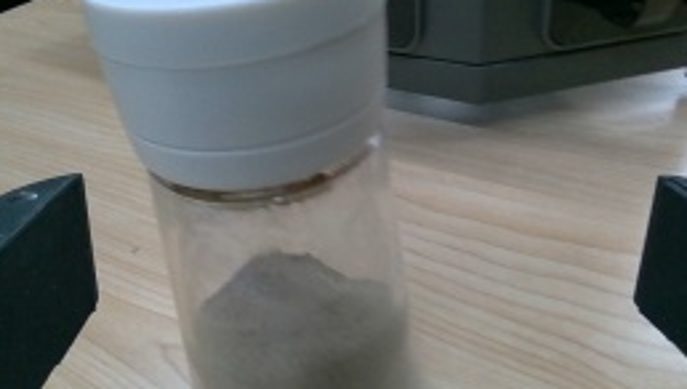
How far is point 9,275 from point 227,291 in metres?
0.061

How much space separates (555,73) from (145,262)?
0.673 ft

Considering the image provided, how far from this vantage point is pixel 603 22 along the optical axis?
0.266 m

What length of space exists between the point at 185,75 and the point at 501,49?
0.646 ft

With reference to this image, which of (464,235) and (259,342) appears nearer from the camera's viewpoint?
(259,342)

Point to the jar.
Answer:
[272,198]

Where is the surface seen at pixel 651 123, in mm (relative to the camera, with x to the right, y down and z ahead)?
(152, -35, 291)

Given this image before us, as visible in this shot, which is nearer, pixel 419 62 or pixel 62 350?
pixel 62 350

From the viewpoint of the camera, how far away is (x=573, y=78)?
0.925 ft

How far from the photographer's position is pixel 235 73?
9.9 cm

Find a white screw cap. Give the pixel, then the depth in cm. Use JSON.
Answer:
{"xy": [235, 25], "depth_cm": 9.5}

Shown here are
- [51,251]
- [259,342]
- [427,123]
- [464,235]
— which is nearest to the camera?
[51,251]

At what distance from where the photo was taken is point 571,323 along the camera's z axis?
7.69 inches

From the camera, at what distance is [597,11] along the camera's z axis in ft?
0.859

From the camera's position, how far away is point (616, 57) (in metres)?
0.281

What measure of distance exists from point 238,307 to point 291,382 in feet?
0.075

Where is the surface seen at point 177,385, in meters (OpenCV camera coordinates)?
(-0.054, 0.061, 0.188)

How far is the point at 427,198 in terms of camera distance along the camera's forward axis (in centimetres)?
25.7

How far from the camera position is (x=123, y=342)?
20.5cm
